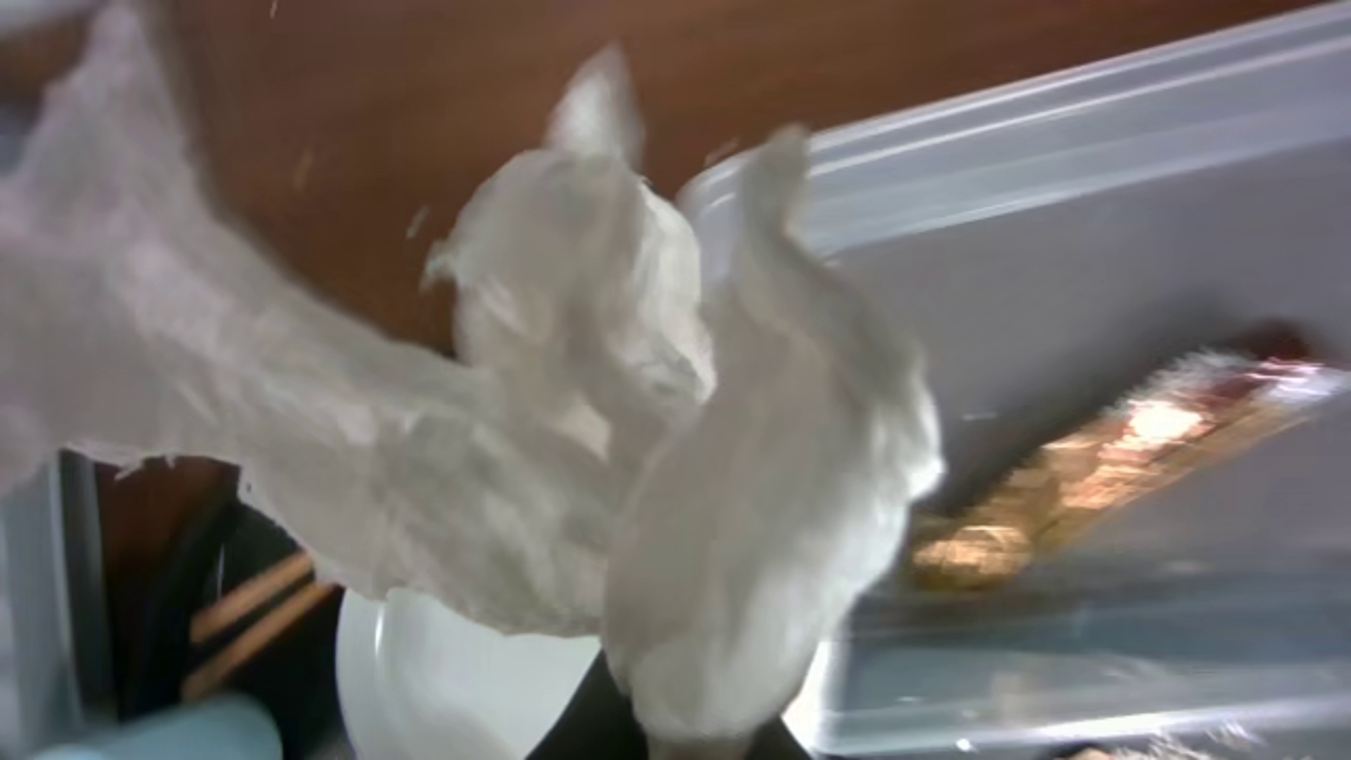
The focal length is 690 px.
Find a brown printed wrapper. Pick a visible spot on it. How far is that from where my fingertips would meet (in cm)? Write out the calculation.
Where the fingertips would meet: pixel (668, 629), depth ≈ 9.5 cm
Brown printed wrapper: pixel (1227, 397), depth ≈ 25.8 cm
Ahead = object depth − fingertip depth = 25.8 − 9.5 = 16.3 cm
Right of the fingertips ≈ 21.2 cm
Down from the fingertips ≈ -2.7 cm
Total distance = √(ahead² + right² + down²) = √(16.3² + 21.2² + (-2.7)²) = 26.9 cm
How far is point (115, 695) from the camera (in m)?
0.348
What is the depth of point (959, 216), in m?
0.287
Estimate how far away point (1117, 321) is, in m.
0.275
